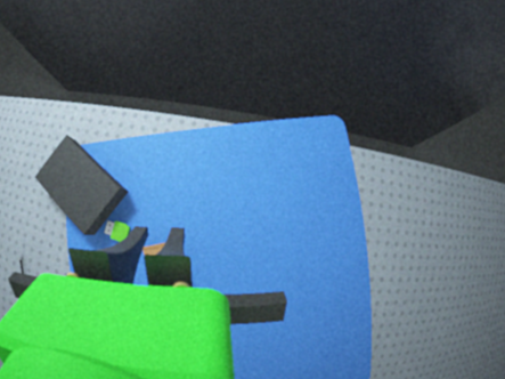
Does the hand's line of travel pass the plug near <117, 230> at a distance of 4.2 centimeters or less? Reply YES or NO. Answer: NO
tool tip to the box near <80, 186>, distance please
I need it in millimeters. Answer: Distance is 180 millimeters.
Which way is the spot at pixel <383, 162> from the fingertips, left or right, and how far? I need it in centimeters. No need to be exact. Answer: Roughly 23 centimeters right for the spot at pixel <383, 162>.
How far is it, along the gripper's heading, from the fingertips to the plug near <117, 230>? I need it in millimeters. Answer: Around 132 millimeters to go.
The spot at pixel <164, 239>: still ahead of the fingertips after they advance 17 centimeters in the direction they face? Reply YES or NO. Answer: NO
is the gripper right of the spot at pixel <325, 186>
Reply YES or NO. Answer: NO
